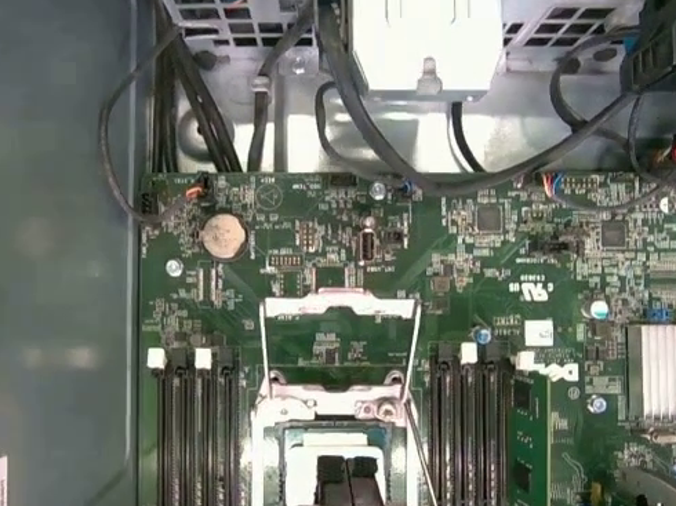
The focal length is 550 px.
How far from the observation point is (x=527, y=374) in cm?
23.2

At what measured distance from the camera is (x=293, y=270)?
0.830 feet

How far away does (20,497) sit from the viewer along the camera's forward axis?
0.151 metres

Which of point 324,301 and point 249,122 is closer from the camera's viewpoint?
point 324,301

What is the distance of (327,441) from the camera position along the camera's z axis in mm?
241

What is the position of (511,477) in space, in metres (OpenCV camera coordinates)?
(0.076, 0.099, 0.241)

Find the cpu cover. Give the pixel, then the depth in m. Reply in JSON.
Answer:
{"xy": [340, 306], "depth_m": 0.253}

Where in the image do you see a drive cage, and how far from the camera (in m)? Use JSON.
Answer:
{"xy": [429, 0], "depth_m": 0.178}

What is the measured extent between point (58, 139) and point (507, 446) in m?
0.219

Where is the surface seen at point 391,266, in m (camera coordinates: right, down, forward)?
(0.024, 0.006, 0.255)

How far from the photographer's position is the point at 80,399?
19.3cm

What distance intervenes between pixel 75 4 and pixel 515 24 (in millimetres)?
181

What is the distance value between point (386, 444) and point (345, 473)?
10.9 cm

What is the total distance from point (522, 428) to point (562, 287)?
0.222 feet

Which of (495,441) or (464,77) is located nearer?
(464,77)

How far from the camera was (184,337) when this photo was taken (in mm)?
248

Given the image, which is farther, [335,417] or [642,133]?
[642,133]

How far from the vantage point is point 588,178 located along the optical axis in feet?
0.856

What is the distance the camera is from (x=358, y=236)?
25.5cm
